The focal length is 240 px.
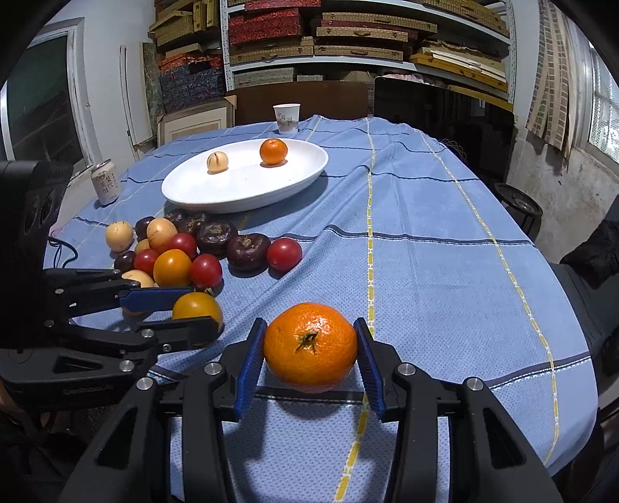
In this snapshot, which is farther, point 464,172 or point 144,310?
point 464,172

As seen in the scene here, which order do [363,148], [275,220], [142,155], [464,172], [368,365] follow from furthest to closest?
[142,155] → [363,148] → [464,172] → [275,220] → [368,365]

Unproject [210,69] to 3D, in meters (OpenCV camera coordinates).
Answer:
(-0.697, -1.347, 1.130)

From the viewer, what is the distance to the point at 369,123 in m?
0.63

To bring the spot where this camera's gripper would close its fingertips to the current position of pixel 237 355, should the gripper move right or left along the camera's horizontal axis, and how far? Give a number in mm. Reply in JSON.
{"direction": "left", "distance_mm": 31}

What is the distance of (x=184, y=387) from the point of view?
0.07m

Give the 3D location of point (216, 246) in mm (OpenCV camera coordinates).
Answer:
(-91, -17, 216)

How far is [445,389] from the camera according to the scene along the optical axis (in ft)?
0.22

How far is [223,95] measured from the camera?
49.69 inches

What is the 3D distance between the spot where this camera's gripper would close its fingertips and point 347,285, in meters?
0.07

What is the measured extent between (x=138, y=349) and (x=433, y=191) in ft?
1.24

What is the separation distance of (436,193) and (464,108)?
1319 millimetres

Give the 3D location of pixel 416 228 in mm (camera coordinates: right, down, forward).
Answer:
(119, -41, 250)

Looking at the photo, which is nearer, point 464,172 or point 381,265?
point 381,265

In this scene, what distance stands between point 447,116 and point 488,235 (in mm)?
1325

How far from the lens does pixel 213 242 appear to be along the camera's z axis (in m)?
0.21

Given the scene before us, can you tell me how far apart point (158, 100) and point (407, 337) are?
2092 mm

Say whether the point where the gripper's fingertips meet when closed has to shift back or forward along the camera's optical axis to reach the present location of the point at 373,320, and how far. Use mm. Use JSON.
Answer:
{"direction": "forward", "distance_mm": 38}

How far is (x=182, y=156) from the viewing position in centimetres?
52.0

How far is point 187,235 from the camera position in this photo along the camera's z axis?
0.22 metres

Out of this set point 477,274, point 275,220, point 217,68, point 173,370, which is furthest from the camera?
point 217,68

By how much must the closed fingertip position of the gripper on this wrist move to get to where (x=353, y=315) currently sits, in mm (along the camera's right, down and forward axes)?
(30, 2, 43)

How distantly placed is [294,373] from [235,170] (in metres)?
0.37

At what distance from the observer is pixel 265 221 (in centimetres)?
26.8

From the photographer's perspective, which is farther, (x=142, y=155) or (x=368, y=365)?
(x=142, y=155)

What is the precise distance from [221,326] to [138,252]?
0.14 metres

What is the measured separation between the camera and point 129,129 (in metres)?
1.07
